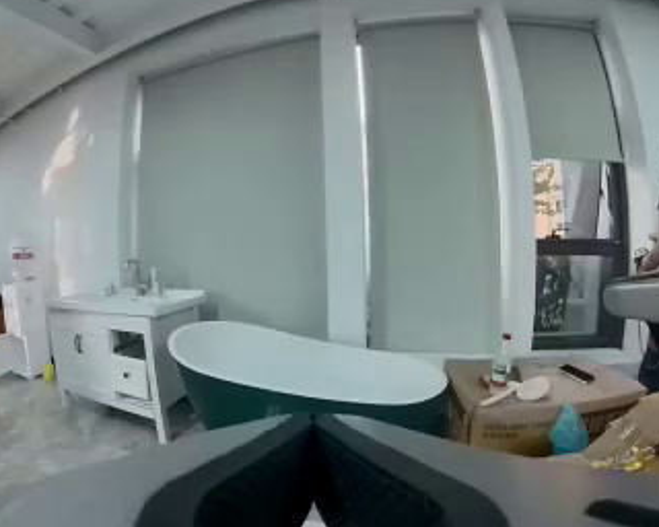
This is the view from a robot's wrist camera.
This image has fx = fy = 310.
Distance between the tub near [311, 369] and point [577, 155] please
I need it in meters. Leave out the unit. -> 2.01
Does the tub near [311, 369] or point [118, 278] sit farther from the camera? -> point [118, 278]
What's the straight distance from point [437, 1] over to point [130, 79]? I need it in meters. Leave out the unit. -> 2.33
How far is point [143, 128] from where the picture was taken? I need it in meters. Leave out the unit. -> 2.14
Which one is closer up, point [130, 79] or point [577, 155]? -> point [577, 155]
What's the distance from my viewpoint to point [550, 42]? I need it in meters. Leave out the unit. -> 1.53
